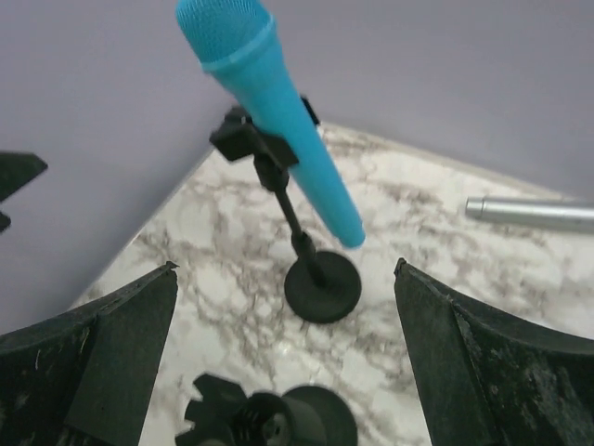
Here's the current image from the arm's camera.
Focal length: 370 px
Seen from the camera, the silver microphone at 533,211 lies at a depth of four hundred seventy-eight millimetres.
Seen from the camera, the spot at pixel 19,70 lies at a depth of four hundred sixty-nine millimetres.
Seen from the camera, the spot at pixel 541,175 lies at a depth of five hundred eleven millimetres.
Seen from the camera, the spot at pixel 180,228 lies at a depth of six hundred forty-three millimetres.
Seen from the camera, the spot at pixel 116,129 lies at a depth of six hundred three millimetres.
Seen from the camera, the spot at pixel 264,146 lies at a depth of two hundred fifty-two millimetres.
